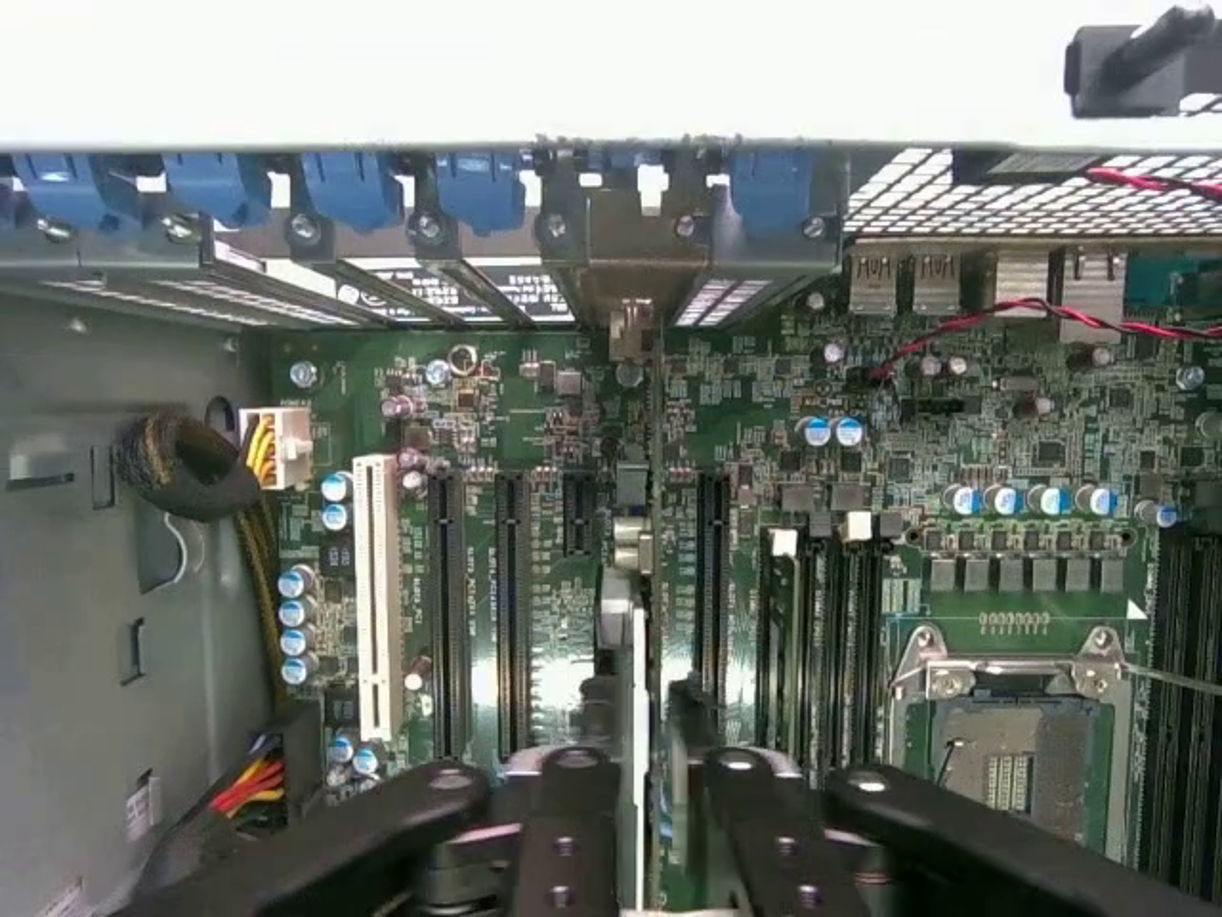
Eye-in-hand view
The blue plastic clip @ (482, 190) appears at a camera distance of 0.108 metres.
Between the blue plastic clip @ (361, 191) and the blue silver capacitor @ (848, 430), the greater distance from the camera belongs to the blue silver capacitor.
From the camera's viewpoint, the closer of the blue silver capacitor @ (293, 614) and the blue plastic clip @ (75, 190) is the blue plastic clip.
